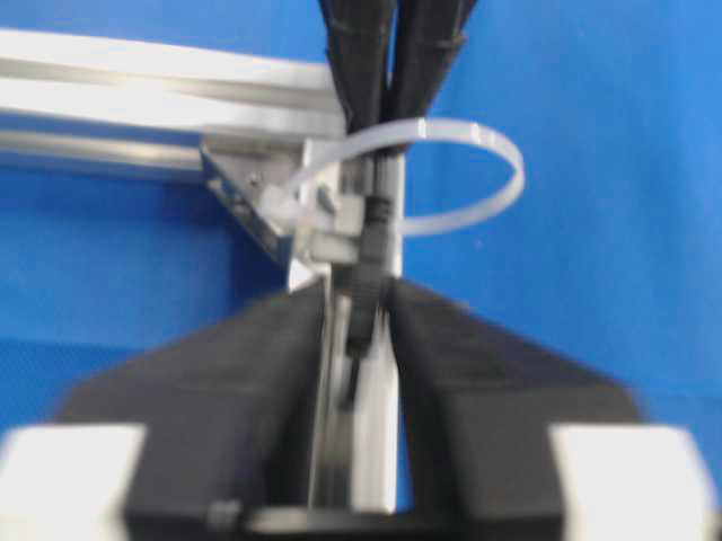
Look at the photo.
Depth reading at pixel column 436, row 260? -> 9 inches
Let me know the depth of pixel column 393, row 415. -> 7 inches
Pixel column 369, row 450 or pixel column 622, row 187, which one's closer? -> pixel column 369, row 450
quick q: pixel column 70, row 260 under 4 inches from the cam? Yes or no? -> no
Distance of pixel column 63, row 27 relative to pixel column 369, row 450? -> 7 inches
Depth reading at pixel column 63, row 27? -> 10 inches
